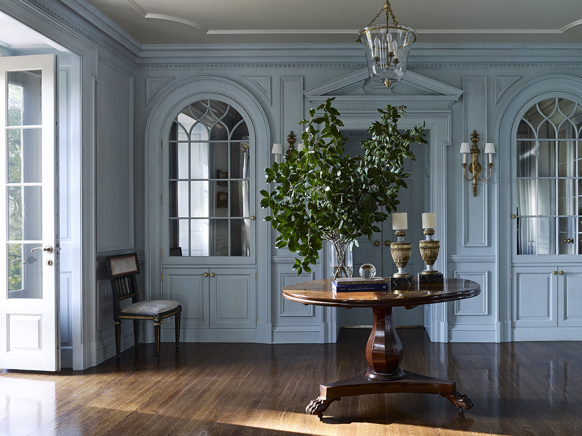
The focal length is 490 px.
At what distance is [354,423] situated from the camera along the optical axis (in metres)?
2.91

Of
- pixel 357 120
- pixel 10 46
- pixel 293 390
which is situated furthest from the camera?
pixel 357 120

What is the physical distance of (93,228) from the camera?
427cm

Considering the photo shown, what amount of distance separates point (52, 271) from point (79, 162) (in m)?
0.92

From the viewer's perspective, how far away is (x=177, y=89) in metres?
5.13

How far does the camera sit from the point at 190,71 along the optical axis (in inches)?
203

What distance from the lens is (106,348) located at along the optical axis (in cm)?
445

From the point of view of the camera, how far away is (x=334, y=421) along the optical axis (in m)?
2.94

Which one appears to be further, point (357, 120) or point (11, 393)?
point (357, 120)

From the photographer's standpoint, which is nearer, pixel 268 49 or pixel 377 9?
pixel 377 9

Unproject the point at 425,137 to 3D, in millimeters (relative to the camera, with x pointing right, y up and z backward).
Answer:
(1427, 857, -5227)

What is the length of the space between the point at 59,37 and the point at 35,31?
10.3 inches

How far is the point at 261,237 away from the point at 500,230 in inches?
95.6

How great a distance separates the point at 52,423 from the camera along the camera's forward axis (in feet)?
9.66

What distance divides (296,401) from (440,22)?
3.51 meters

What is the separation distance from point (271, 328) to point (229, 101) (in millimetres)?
2375

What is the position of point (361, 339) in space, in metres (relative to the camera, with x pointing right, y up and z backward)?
(0.73, -1.26, -5.12)

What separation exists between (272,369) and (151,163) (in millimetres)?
2455

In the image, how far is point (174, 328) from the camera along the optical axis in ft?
16.7

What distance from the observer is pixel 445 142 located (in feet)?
16.4

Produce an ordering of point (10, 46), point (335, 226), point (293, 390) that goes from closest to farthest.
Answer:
point (335, 226), point (293, 390), point (10, 46)

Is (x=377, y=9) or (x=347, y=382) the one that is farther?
(x=377, y=9)

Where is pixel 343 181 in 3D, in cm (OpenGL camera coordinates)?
(32, 22, -296)
